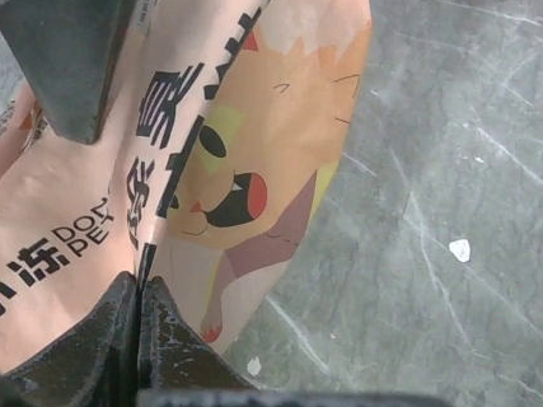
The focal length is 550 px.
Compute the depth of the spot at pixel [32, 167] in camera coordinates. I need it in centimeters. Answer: 17.4
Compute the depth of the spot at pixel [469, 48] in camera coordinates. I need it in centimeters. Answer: 28.9
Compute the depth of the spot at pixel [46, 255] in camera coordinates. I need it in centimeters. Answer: 15.0
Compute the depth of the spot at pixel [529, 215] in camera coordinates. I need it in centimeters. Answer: 26.9
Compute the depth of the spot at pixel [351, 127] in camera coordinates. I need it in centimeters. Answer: 28.0
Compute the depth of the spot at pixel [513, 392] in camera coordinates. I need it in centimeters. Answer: 25.1
